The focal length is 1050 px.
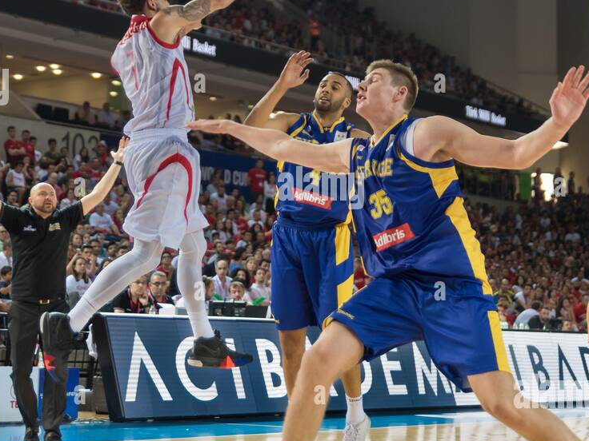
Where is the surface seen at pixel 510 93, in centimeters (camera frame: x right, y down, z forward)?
(752, -442, 3634)

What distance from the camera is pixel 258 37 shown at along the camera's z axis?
28622 millimetres

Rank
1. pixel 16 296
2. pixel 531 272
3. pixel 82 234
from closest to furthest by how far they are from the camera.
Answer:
pixel 16 296
pixel 82 234
pixel 531 272

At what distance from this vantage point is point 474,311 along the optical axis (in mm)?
4834

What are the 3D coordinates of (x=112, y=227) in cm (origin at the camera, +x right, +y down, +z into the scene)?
(-330, 12, 1907)

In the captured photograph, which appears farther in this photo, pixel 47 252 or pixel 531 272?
pixel 531 272

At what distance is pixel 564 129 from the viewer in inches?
169

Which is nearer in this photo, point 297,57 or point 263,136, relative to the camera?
point 263,136

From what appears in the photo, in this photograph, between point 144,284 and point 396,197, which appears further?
point 144,284

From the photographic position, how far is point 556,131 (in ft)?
14.1

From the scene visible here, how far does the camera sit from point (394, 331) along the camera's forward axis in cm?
492

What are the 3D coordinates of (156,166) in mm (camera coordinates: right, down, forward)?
(-889, -348, 6769)

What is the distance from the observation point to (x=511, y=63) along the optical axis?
1500 inches

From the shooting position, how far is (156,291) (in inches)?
544

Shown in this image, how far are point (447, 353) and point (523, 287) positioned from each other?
19500mm

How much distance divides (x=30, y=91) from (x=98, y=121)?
20.3ft

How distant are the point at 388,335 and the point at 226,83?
82.3ft

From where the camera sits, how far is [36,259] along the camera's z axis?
28.0 ft

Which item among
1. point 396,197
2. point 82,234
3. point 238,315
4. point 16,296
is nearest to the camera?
point 396,197

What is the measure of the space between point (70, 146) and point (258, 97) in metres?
8.32

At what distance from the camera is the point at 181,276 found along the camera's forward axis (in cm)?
700

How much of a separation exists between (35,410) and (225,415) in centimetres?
320

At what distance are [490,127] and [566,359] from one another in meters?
19.0
